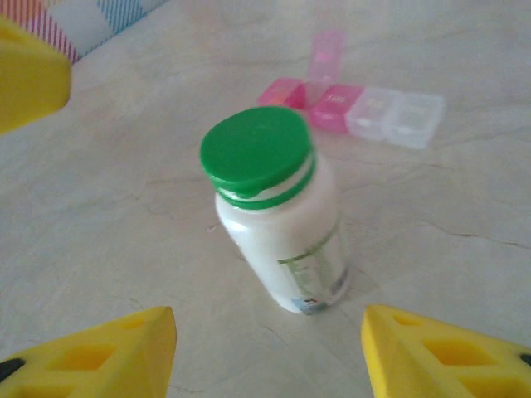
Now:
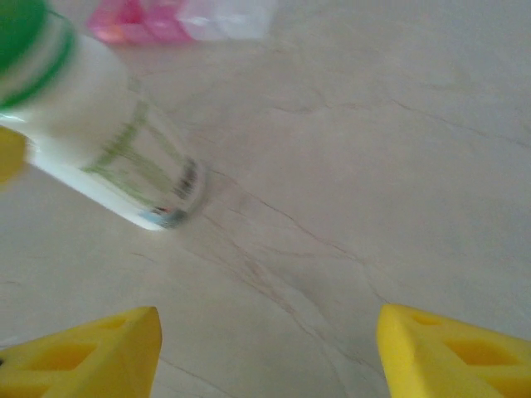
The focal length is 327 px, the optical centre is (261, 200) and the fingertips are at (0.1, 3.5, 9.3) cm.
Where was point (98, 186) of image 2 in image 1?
[280, 273]
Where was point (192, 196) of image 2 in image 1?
[340, 292]
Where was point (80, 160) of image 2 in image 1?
[283, 255]
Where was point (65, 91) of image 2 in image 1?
[301, 202]
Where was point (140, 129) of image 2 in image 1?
[333, 236]
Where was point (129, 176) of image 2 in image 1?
[307, 270]
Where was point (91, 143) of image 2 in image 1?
[300, 245]
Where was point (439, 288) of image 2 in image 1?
out of view
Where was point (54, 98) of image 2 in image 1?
[292, 206]
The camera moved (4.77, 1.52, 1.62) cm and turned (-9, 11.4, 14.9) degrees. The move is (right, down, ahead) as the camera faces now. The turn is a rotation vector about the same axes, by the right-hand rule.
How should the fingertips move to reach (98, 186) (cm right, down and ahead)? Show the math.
In image 1: (280, 273)
Lens distortion: small
Corrected for the turn = (280, 273) rotated by (9, -11.4, -14.9) degrees = (227, 222)
Shift in x = 227 - 98 = 129 px
Pixels from centre = 227 - 261 = -34 px
Depth = (focal length · move right - pixels from centre · move ahead) / shift = (327 · 4.77 - (-34) · 1.62) / 129 = (1559.79 - (-55.08)) / 129 = 1614.87 / 129 = 12.5 cm
Right of the camera = (x - centre x) · depth / focal length = (98 - 261) · 12.5 / 327 = -6.2 cm
Down from the camera = (y - centre y) · depth / focal length = (186 - 200) · 12.5 / 327 = -0.5 cm
From the fingertips = (right, down, depth) - fingertips = (-6.2, -0.5, 12.5) - (0.1, 3.5, 9.3) = (-6.3, -4.0, 3.2) cm
Is that point where the fingertips would close? no
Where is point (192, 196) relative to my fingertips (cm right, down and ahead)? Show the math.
In image 1: (340, 292)
Lens distortion: small
Corrected for the turn = (340, 292) rotated by (9, -11.4, -14.9) degrees = (286, 223)
Shift in x = 286 - 192 = 94 px
Pixels from centre = 286 - 261 = 25 px
Depth = (focal length · move right - pixels from centre · move ahead) / shift = (327 · 4.77 - 25 · 1.62) / 94 = (1559.79 - 40.5) / 94 = 1519.29 / 94 = 16.2 cm
Right of the camera = (x - centre x) · depth / focal length = (192 - 261) · 16.2 / 327 = -3.4 cm
Down from the camera = (y - centre y) · depth / focal length = (196 - 200) · 16.2 / 327 = -0.2 cm
From the fingertips = (right, down, depth) - fingertips = (-3.4, -0.2, 16.2) - (0.1, 3.5, 9.3) = (-3.5, -3.7, 6.9) cm
Is that point where the fingertips would close? no
